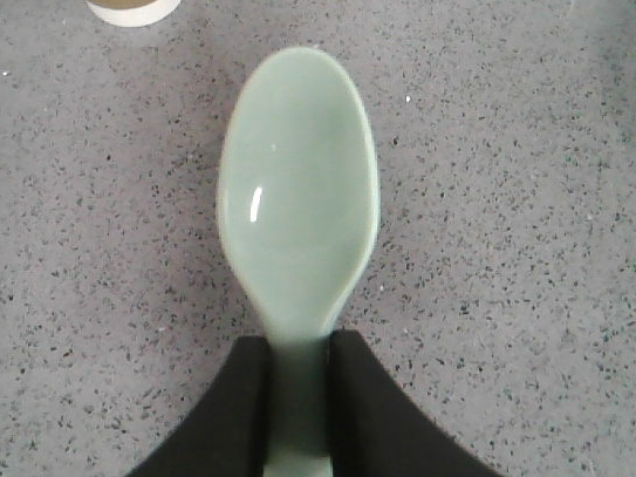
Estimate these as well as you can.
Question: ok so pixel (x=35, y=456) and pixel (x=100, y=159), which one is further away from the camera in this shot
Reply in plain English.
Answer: Pixel (x=100, y=159) is deeper.

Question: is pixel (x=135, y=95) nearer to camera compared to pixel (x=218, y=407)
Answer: No

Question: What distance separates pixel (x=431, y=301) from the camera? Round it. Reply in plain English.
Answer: About 0.26 meters from the camera.

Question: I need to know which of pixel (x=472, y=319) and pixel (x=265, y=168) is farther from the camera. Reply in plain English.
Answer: My answer is pixel (x=472, y=319).

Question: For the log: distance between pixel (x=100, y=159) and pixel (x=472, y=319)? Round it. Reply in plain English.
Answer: 0.19 meters

